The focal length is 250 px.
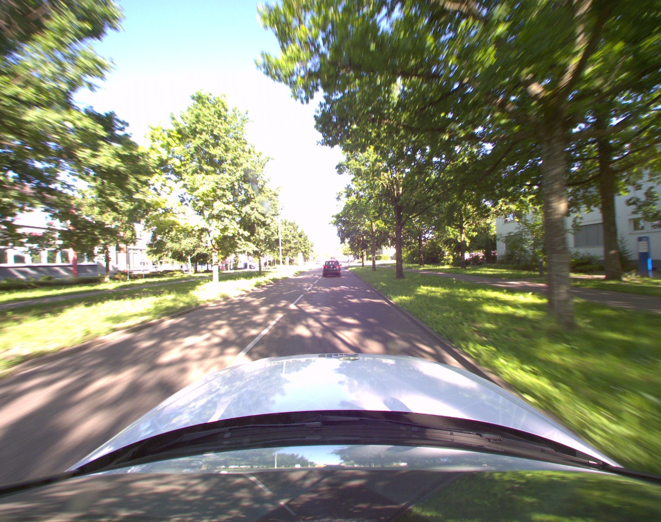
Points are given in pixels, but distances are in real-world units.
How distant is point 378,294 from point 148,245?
98.4ft

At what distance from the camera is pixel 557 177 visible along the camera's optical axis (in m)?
4.66

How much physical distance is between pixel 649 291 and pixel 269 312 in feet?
39.1

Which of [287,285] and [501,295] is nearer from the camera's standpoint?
[501,295]

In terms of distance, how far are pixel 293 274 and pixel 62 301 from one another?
2037 cm

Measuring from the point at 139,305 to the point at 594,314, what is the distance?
12.9 meters

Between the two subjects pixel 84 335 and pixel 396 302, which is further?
pixel 396 302

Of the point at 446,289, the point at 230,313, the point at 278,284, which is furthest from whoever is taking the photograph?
the point at 278,284

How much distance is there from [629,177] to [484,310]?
52.0 feet

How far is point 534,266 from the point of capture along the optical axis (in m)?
19.0

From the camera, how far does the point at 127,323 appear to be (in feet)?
21.4

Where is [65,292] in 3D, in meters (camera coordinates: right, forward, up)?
(-15.49, 14.23, -1.88)

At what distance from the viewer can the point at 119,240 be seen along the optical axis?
9172mm

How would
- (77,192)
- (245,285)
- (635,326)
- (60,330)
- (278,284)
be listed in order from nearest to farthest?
(635,326), (60,330), (77,192), (245,285), (278,284)

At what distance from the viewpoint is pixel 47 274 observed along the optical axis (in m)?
21.1

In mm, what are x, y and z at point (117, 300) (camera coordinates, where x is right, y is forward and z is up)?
(-9422, 10717, -1762)

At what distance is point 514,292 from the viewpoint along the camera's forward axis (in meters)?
8.69

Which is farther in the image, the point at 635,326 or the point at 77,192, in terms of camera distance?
the point at 77,192

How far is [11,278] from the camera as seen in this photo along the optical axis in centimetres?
1706

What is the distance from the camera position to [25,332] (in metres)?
5.42

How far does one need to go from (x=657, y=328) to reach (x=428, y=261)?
4102 centimetres

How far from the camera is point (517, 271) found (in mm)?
18912

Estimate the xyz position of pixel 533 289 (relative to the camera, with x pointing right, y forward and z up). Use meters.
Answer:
(8.02, 9.98, -1.18)
